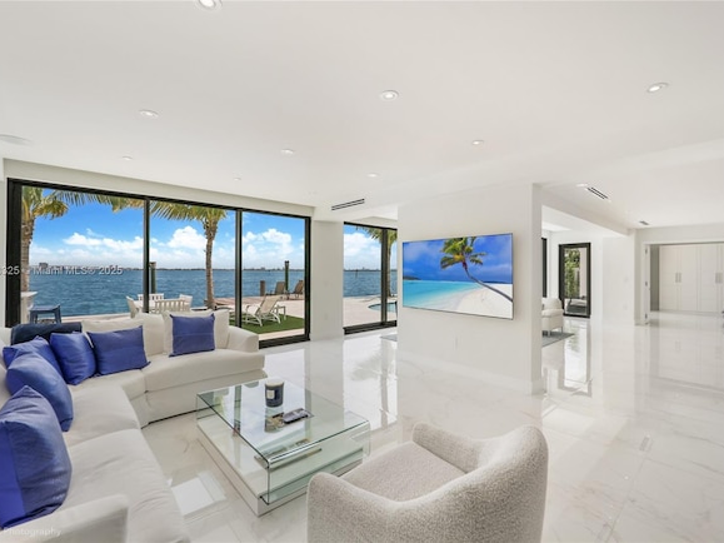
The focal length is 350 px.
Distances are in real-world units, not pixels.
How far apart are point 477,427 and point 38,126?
15.3 feet

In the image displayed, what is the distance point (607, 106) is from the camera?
264cm

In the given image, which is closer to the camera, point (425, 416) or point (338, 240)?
point (425, 416)

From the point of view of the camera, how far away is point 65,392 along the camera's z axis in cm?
224

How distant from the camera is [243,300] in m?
5.99

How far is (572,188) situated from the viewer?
472 cm

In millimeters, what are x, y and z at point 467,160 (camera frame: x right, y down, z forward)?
(1199, -1264, 3982)

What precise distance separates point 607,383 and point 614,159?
2659mm

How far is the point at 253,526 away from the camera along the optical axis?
74.0 inches

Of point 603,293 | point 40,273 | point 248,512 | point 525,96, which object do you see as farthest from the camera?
point 603,293

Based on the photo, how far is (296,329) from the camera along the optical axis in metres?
6.98

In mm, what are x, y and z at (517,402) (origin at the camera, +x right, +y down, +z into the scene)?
(1609, 1356, 3618)

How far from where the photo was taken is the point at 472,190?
4.44 meters

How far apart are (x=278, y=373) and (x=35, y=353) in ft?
8.60

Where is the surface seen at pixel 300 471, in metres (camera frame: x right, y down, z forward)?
(-0.38, 1.24, 2.17)

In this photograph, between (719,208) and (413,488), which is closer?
(413,488)

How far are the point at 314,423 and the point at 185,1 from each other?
2.54m

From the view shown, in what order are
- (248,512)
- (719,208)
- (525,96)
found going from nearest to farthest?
1. (248,512)
2. (525,96)
3. (719,208)

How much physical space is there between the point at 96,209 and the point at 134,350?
260 centimetres

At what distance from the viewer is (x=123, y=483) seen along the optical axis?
157 centimetres

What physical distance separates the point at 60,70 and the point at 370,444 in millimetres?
3328

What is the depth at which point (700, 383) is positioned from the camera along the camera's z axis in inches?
164

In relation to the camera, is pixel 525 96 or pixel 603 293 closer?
pixel 525 96
